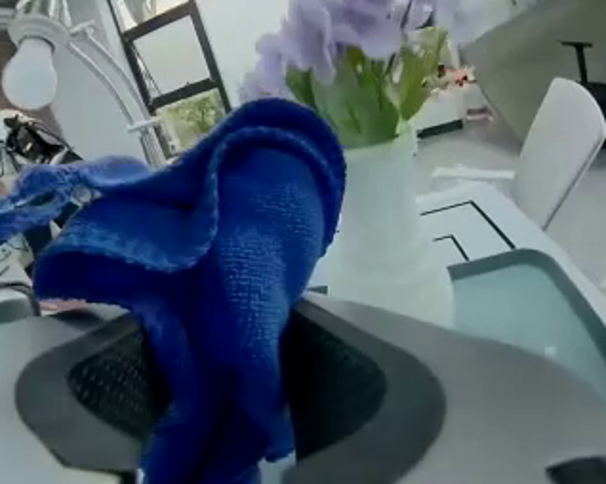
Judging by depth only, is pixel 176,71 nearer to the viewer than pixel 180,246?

Nope.

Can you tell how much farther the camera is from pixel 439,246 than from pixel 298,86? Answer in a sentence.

My estimate is 240 mm.

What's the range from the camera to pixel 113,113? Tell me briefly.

Roughly 2420 mm from the viewpoint.

